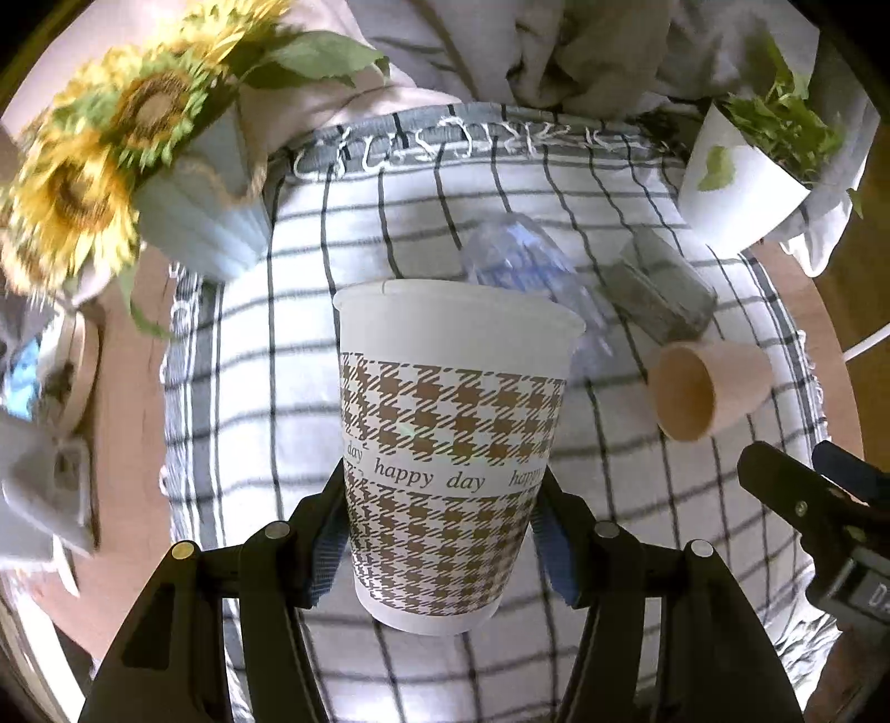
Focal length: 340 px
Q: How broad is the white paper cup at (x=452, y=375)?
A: 5.4 cm.
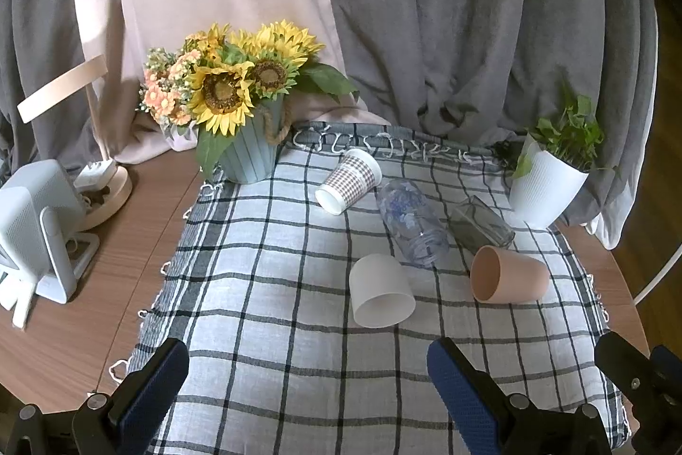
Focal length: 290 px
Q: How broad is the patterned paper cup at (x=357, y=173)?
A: 5.8 cm.
